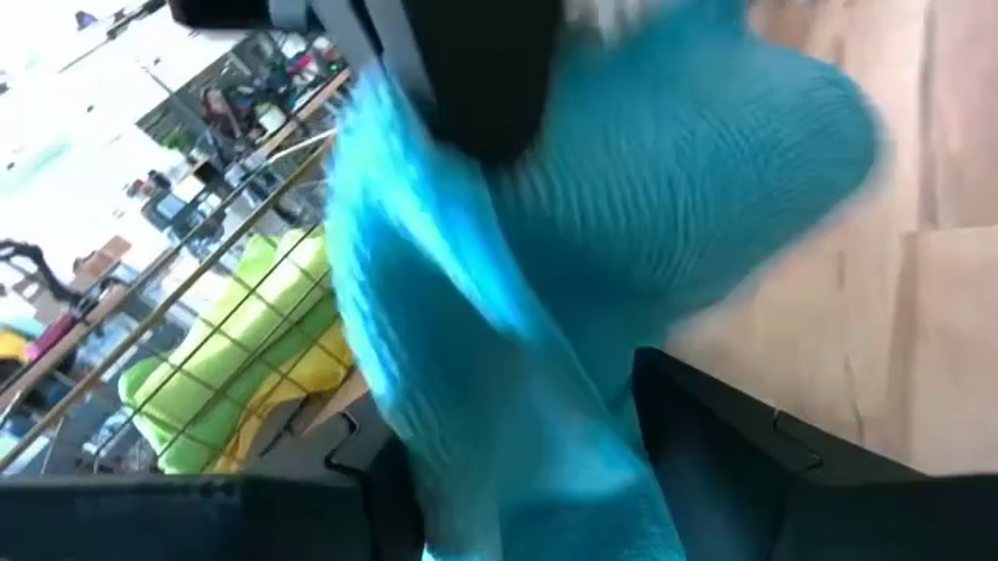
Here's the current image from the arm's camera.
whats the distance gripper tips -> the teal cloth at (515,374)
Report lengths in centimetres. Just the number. 3.5
